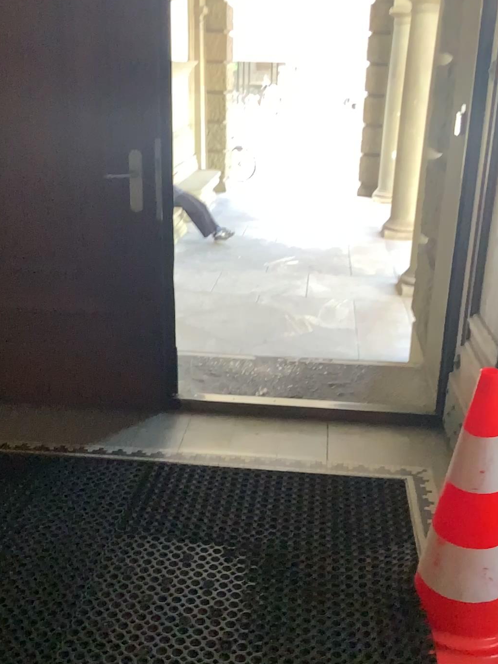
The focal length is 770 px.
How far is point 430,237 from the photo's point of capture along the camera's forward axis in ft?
15.0

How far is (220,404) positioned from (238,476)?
65cm

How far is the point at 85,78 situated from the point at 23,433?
1.46 meters

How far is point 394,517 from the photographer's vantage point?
8.70 feet

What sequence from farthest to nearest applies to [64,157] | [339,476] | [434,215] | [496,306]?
[434,215]
[64,157]
[339,476]
[496,306]

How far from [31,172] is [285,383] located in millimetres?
1472

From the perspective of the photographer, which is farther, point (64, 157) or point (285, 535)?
point (64, 157)

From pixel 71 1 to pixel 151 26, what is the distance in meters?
0.32

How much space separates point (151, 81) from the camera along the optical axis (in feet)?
9.85

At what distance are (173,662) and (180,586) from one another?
0.32 metres

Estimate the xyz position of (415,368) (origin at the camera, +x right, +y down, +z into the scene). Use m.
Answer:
(0.83, 0.18, 3.85)

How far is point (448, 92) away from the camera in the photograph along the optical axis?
428 centimetres

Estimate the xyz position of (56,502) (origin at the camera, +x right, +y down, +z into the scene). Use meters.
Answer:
(-0.68, 0.61, 2.72)

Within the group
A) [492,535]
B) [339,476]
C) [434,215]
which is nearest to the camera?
[492,535]

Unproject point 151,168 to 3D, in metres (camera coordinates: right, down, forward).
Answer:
(-0.39, -0.65, 3.11)

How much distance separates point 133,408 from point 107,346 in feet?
0.97

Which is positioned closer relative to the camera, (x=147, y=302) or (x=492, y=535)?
(x=492, y=535)

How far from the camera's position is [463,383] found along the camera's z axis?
2.96 m

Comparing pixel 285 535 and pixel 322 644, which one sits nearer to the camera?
pixel 322 644

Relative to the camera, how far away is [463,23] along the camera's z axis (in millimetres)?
3620

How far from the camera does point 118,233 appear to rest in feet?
10.6

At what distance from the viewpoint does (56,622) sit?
2.12 metres

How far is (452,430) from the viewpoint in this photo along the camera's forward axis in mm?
3270
